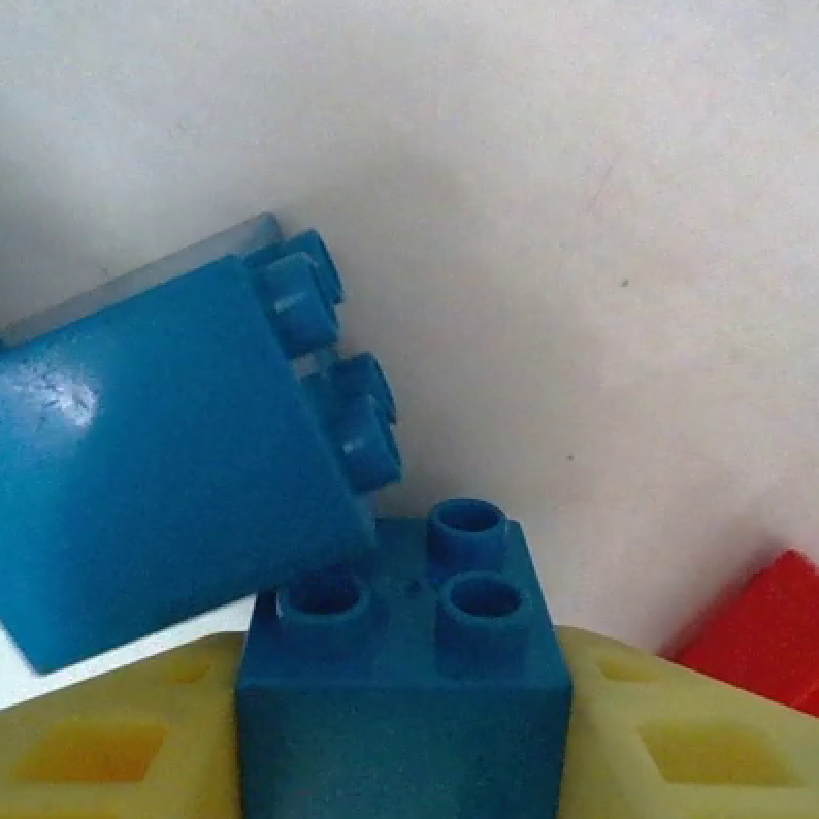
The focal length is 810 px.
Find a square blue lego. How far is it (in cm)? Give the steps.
Location: (405, 688)
Edge pixels: (238, 690), (570, 690)
Size in the image = 570 - 238 = 332 px
True size ~ 3.1 cm
Depth = focal length * true size / size in the image = 810 * 3.1 / 332 = 7.6 cm
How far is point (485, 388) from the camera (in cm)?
10.8
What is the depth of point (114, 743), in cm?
7.2
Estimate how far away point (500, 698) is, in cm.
7.4
